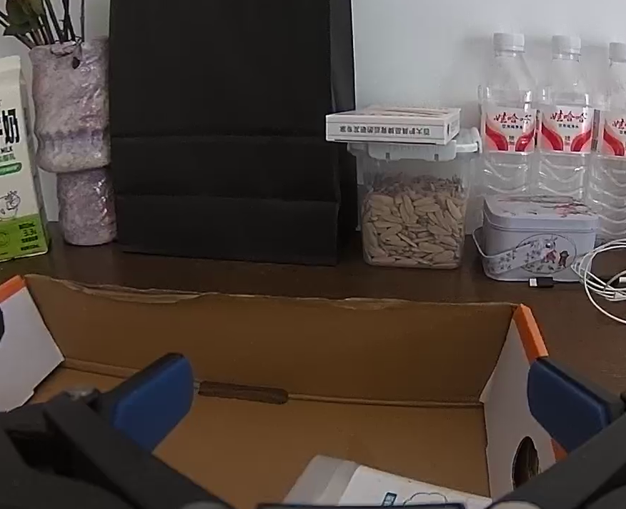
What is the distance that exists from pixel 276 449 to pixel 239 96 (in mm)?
332

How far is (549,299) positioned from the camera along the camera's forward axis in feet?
1.357

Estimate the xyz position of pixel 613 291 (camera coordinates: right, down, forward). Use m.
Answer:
(0.256, 0.034, 0.403)

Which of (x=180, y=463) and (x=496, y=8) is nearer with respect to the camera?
(x=180, y=463)

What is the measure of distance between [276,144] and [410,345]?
0.267 m

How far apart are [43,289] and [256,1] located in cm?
31.0

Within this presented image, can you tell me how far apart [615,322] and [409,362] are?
0.200 meters

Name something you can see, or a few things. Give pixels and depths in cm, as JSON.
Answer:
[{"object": "white packet", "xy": [361, 484], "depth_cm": 18.9}]

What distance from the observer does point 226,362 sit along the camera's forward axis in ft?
1.038

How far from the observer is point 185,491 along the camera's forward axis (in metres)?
0.064

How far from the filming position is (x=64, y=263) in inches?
21.31

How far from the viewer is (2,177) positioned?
0.524 metres

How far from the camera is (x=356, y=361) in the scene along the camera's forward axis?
0.297 metres

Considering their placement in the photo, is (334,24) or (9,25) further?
(9,25)

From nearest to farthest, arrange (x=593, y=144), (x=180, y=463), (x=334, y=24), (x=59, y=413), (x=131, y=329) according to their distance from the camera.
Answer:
(x=59, y=413)
(x=180, y=463)
(x=131, y=329)
(x=334, y=24)
(x=593, y=144)

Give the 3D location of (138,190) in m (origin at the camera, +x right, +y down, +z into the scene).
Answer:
(-0.188, -0.067, 0.547)

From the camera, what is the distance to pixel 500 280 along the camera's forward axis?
0.457m

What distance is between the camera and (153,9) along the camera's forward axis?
0.478 metres
